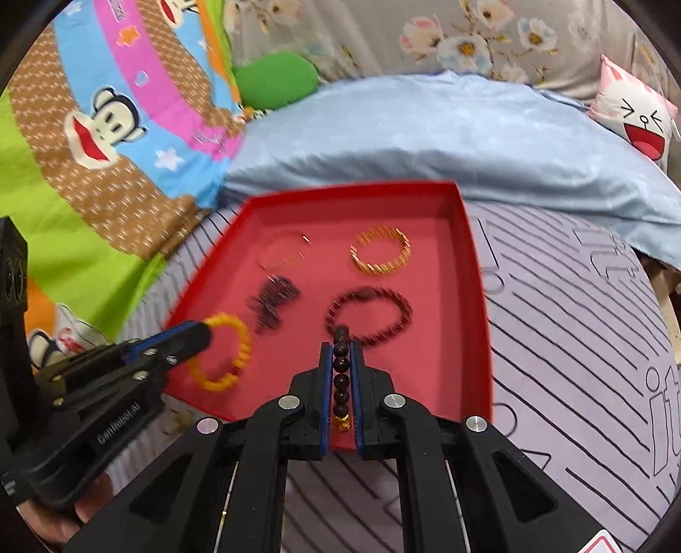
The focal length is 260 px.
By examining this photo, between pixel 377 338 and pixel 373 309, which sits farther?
pixel 373 309

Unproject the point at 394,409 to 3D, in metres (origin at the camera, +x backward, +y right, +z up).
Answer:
(-0.073, 0.016, -0.037)

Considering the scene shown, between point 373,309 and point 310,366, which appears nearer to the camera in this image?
point 310,366

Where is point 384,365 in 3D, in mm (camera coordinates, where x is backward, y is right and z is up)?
(-180, 31, -56)

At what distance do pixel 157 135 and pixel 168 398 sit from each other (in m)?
0.514

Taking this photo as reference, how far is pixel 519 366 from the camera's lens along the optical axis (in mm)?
152

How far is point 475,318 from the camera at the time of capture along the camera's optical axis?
15.4cm

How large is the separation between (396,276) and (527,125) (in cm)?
49.8

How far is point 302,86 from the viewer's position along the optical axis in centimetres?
79.8

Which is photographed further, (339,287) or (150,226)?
(150,226)

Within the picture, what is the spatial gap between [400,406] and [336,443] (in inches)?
3.91

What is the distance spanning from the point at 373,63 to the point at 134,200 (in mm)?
991

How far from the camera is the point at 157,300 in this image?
0.954 feet

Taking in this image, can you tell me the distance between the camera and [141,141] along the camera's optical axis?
13.77 inches

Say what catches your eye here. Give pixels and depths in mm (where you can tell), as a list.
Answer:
- pink cat-face cushion (638, 115)
- green cushion (274, 81): 741 mm
- pale blue pillow (447, 132): 362 mm
- cartoon-monkey quilt (106, 141)

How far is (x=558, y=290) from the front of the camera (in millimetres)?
178

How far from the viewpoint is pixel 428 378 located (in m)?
0.166

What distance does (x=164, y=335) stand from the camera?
0.431ft
